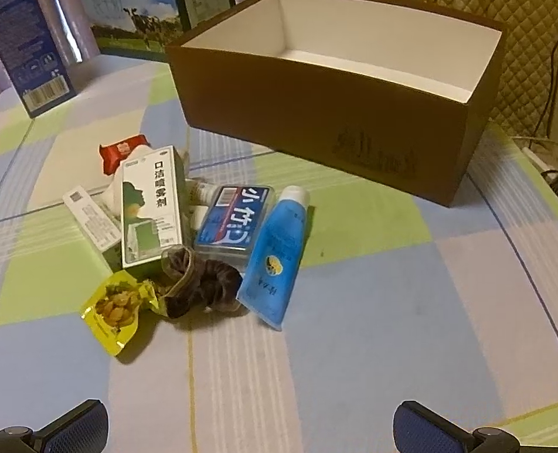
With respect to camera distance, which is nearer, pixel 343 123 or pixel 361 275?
pixel 361 275

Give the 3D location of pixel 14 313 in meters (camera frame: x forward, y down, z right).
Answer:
(0.370, 0.078, -0.261)

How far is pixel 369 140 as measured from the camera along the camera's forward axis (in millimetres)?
405

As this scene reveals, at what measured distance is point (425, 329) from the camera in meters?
0.313

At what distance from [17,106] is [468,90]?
759 millimetres

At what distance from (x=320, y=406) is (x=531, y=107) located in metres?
0.970

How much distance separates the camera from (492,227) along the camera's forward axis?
0.379 m

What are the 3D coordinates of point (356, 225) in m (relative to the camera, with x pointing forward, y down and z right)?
(0.398, -0.001, 0.071)

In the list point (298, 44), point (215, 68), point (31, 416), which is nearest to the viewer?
point (31, 416)

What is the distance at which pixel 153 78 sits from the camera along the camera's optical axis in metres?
0.665

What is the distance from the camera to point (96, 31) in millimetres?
745

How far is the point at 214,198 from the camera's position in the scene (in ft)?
1.326

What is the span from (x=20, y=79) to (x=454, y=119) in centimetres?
63.4

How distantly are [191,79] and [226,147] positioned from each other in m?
0.091

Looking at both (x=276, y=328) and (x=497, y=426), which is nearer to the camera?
(x=497, y=426)

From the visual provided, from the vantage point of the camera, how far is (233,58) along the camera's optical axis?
16.70 inches

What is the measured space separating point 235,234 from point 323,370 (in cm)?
13.4

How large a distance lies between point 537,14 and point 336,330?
2.965 ft

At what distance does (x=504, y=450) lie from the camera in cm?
7.3

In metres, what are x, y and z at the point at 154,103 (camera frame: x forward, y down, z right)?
(0.607, -0.185, -0.178)

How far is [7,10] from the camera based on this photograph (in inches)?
20.26

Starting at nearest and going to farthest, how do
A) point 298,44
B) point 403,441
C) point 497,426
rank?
point 403,441 < point 497,426 < point 298,44
